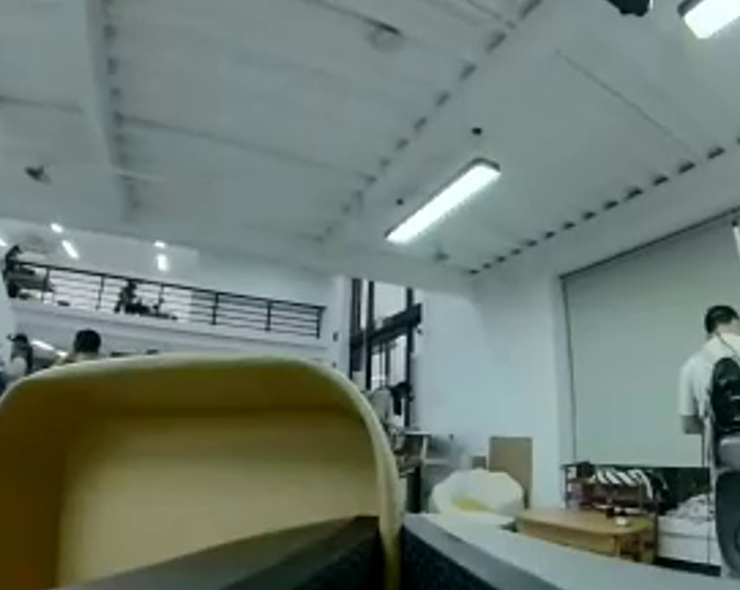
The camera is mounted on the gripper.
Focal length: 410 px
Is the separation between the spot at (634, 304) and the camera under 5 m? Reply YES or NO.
YES.
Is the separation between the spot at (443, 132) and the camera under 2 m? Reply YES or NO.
NO.
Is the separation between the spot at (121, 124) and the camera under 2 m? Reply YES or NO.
NO.
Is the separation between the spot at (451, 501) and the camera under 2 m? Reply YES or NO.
NO.
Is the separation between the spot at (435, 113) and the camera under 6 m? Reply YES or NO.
YES.
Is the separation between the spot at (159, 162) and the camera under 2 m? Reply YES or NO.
NO.
